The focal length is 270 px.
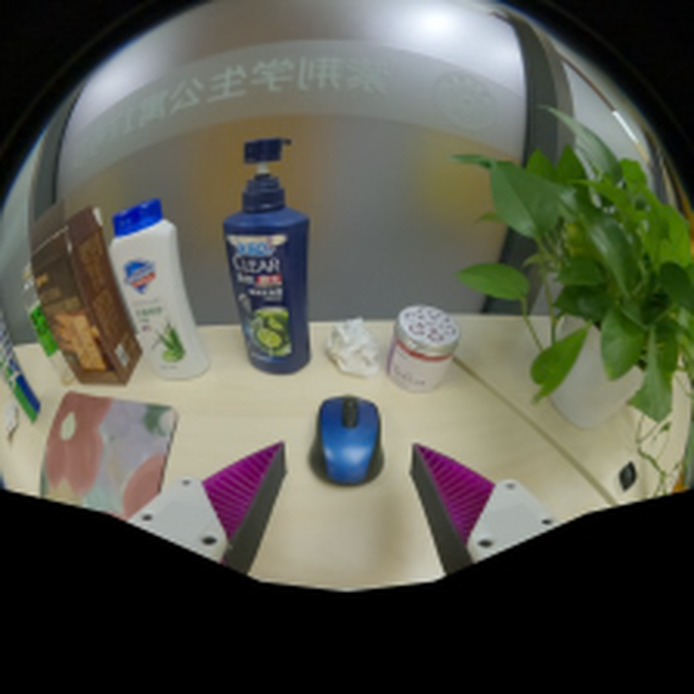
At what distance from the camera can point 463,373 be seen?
31.8 cm

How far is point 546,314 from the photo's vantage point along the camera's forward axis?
1.480 ft

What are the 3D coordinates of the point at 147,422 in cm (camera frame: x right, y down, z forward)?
(-21.5, 8.2, 22.2)

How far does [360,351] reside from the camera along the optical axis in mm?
300

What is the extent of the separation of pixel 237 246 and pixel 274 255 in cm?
3.4

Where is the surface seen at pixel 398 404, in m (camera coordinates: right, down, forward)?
(0.053, 0.061, 0.278)

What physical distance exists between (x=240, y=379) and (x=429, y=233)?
1.193 ft

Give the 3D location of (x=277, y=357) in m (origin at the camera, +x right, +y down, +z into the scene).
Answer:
(-0.073, 0.012, 0.275)

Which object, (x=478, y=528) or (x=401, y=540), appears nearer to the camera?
(x=478, y=528)

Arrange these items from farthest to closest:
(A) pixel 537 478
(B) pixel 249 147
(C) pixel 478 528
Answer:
(A) pixel 537 478 → (B) pixel 249 147 → (C) pixel 478 528

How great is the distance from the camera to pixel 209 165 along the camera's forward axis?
0.288m

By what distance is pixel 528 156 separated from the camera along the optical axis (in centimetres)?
29.2

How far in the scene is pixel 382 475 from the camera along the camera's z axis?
21.6 cm

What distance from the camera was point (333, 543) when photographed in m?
0.167

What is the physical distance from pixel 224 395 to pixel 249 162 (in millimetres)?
229

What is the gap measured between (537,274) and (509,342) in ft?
0.513

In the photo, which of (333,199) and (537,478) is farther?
(333,199)

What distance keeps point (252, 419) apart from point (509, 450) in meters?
0.268

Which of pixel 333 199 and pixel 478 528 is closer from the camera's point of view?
pixel 478 528

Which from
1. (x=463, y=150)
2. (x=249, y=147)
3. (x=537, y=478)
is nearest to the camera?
(x=249, y=147)

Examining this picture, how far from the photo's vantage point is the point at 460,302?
516 millimetres

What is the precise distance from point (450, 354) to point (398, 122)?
0.331 metres

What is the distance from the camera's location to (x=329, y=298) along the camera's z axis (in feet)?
1.558
